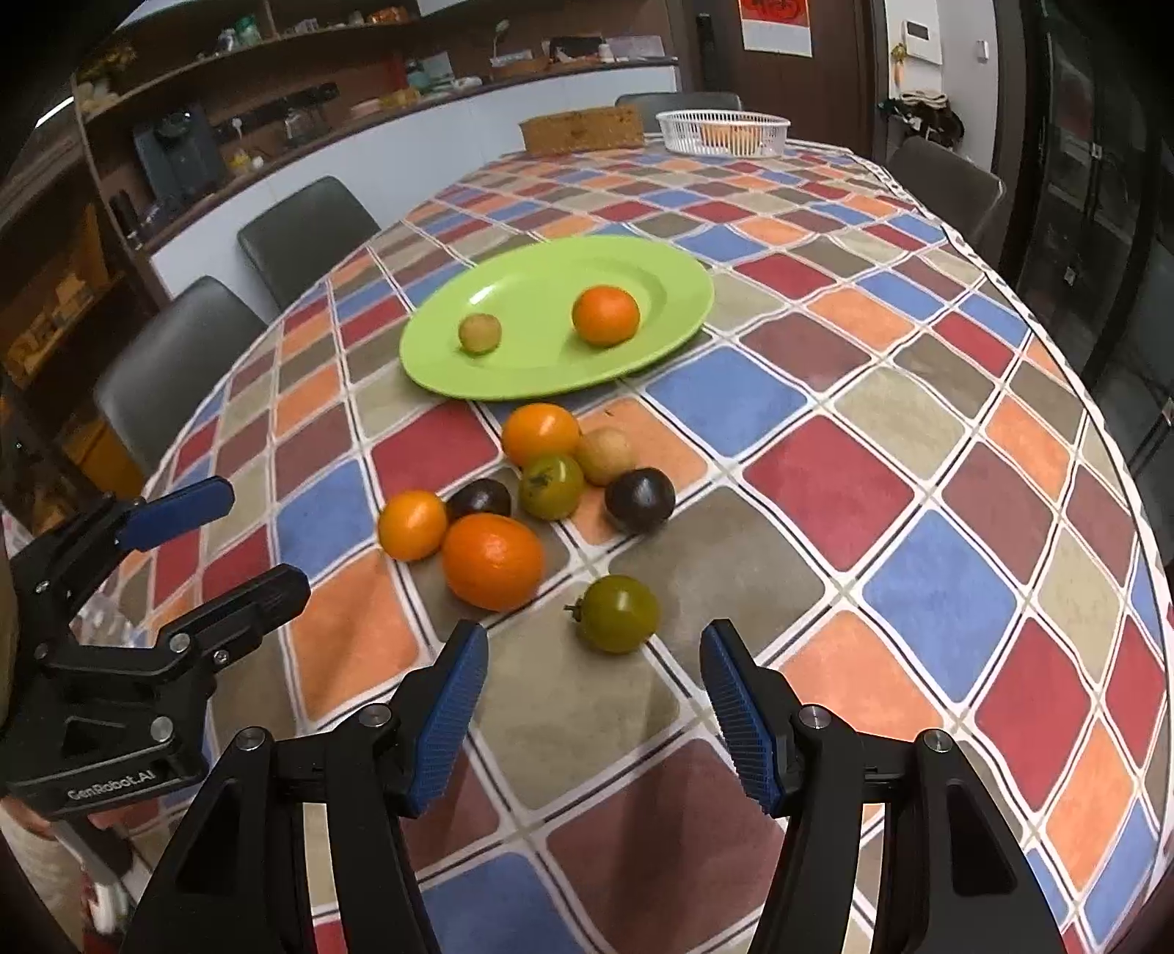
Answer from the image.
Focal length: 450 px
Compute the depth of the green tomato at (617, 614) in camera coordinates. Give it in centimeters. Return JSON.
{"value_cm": 14.9}

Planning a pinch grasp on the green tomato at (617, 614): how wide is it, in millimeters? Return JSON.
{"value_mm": 28}

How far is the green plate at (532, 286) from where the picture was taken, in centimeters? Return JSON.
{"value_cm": 33.1}

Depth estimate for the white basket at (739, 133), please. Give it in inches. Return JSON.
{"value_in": 22.1}

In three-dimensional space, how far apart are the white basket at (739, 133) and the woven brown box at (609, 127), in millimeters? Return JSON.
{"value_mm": 289}

